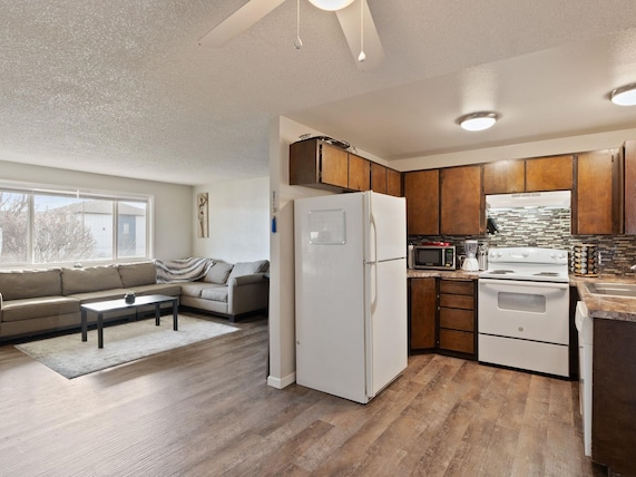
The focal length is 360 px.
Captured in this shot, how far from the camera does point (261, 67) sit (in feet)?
7.04

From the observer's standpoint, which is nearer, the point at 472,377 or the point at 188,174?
the point at 472,377

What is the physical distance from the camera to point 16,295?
453cm

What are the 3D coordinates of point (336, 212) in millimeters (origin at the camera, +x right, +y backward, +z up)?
(148, -2787, 206)

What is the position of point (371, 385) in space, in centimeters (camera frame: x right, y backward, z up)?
(40, -265, -109)

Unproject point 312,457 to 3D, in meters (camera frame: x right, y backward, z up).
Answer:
(-0.03, -2.01, -1.24)

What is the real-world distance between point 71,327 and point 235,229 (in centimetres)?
290

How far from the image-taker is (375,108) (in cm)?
290

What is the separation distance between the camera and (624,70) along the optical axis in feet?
7.31

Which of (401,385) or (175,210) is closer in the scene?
(401,385)

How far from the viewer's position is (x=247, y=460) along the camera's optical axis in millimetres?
1980

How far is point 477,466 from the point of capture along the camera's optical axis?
1936 millimetres

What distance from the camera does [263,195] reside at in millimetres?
6161

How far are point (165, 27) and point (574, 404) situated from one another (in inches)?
140

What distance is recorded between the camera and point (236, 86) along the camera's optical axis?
242 centimetres

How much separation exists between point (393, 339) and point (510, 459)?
117 centimetres

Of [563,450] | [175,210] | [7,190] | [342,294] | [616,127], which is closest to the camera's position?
[563,450]

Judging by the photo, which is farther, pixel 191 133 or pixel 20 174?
pixel 20 174

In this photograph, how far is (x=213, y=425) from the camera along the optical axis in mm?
2365

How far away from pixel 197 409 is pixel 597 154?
4144 mm

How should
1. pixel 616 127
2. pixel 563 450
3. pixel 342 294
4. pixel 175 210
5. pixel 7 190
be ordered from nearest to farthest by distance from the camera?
1. pixel 563 450
2. pixel 342 294
3. pixel 616 127
4. pixel 7 190
5. pixel 175 210

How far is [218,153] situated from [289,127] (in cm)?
166

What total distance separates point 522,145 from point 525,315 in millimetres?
1876
